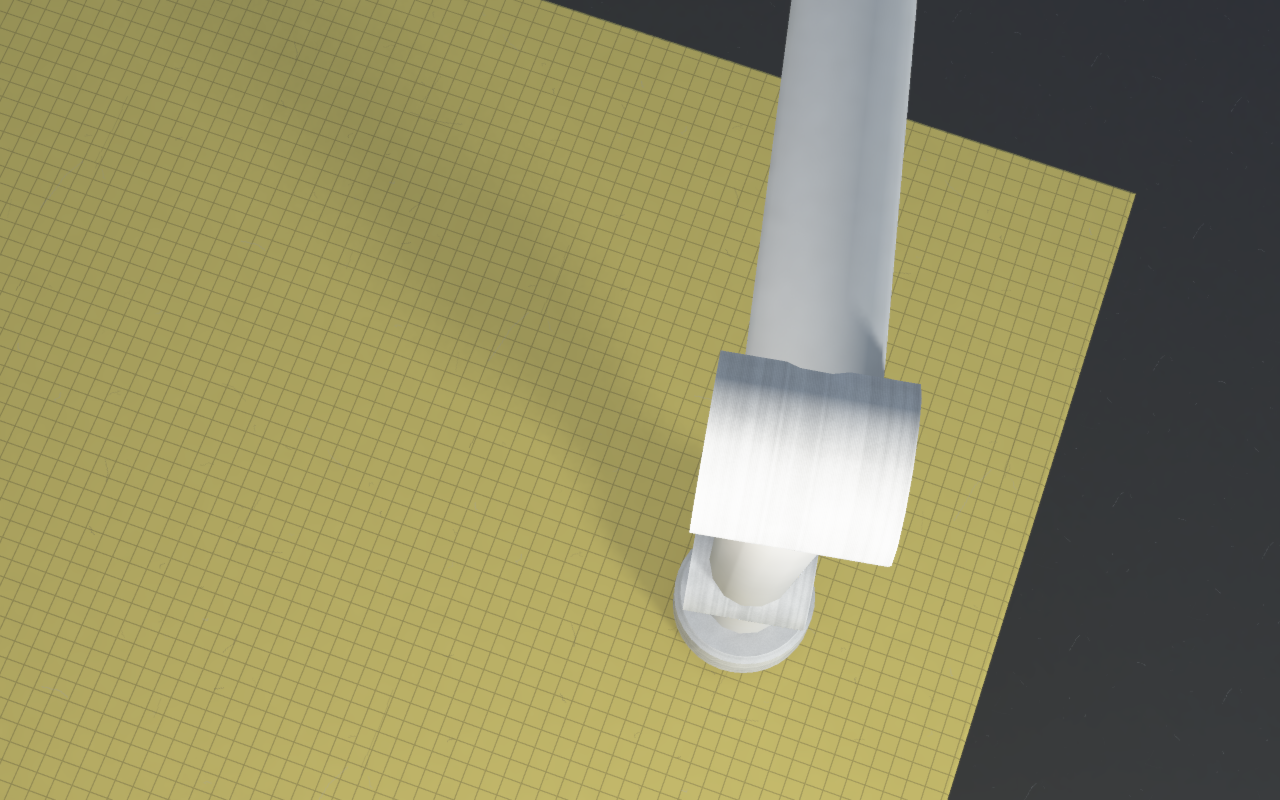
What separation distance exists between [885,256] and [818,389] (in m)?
0.085

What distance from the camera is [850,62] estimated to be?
37.10 inches

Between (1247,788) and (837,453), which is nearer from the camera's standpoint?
(837,453)

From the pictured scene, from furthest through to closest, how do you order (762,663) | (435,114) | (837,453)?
(435,114) > (762,663) > (837,453)

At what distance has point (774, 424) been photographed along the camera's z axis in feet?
2.730

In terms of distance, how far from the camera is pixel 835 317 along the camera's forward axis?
869 mm

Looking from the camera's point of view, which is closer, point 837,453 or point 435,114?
point 837,453

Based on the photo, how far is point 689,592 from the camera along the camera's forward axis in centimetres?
140.2

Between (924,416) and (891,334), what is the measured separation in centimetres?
6.3

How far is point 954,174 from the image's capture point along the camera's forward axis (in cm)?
163.1

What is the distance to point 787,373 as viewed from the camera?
0.847 m

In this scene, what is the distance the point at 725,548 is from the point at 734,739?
1.298 feet

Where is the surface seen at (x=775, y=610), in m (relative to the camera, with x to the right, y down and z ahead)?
(0.082, 0.127, 1.402)

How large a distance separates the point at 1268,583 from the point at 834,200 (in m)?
1.464

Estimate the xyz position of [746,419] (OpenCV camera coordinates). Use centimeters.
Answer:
(3.8, 0.7, 83.2)

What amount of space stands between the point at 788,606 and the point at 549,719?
19.8cm

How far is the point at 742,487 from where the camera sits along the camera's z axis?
2.732 ft

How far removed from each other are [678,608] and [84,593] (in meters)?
0.391

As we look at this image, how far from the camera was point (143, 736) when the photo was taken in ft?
4.894

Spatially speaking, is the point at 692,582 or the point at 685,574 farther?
the point at 685,574

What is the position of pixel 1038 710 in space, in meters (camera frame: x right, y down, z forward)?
(0.378, 0.295, 2.196)

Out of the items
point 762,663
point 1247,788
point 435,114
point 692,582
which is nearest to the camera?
point 692,582

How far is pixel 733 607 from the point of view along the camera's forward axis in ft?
4.608
